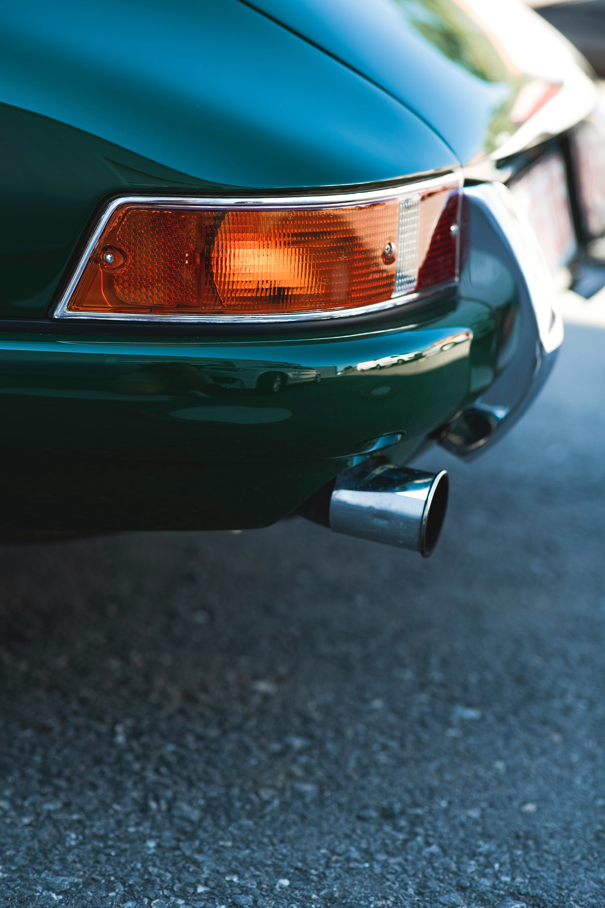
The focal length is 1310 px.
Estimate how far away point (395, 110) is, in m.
0.973
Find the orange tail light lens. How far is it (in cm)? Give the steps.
Position in the image: (267, 257)
Endpoints: (74, 276), (457, 238)
Apparent size = √((457 − 74)² + (276 − 238)²) = 385 px
Actual size ≈ 26.8 cm
Depth = focal length × actual size ÷ apparent size = 1310 × 26.8 ÷ 385 = 91.2 cm
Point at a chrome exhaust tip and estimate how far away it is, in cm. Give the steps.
Position in the image: (384, 505)
Endpoints: (305, 503), (446, 508)
Apparent size = √((446 − 305)² + (508 − 503)²) = 141 px
Actual size ≈ 10.4 cm
Depth = focal length × actual size ÷ apparent size = 1310 × 10.4 ÷ 141 = 96.6 cm
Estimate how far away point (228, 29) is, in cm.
95.3
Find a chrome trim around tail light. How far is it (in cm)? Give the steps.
Position in the image: (278, 203)
Endpoints: (74, 272), (459, 206)
Apparent size = √((459 − 74)² + (272 − 206)²) = 391 px
Actual size ≈ 27.2 cm
Depth = focal length × actual size ÷ apparent size = 1310 × 27.2 ÷ 391 = 91.1 cm
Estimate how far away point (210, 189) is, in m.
0.888
